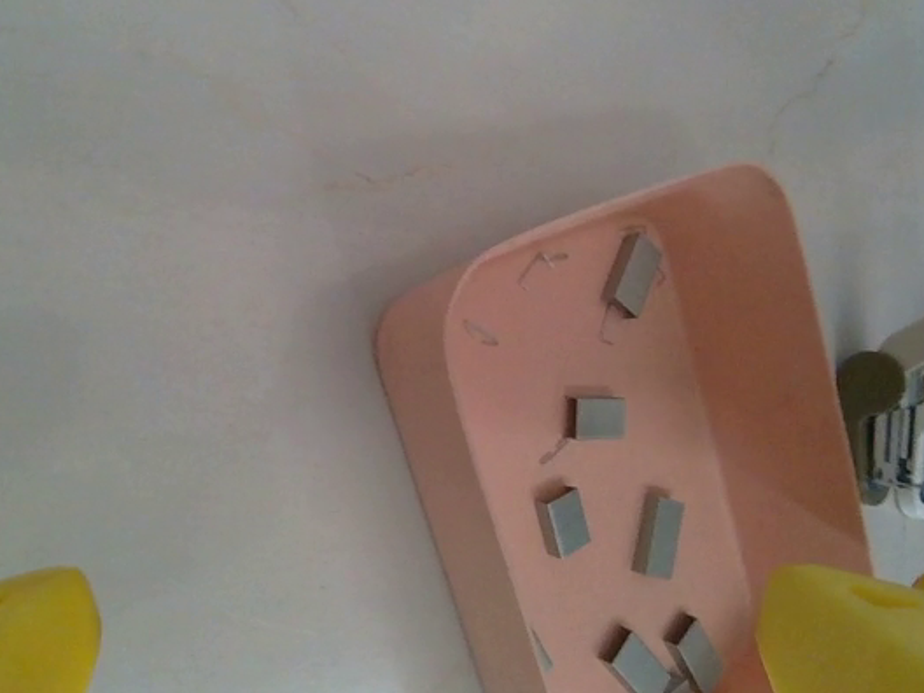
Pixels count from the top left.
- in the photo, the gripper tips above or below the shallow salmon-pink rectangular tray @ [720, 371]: Below.
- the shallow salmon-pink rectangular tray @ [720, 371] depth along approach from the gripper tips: 14.1 cm.
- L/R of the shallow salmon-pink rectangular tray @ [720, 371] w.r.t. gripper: Right.
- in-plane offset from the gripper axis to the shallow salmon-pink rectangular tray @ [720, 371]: Right 10.2 cm; down 3.9 cm.
